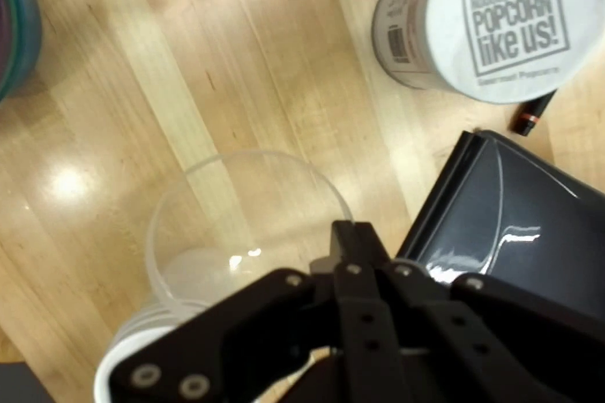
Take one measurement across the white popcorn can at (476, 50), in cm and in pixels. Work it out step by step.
Actual size ≈ 11.2 cm
Opposite edges: (373, 50), (592, 50)
Size in pixels = 592 − 373 = 219 px
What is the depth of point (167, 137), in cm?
27.9
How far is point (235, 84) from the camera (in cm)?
26.9
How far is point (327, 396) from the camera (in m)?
0.08
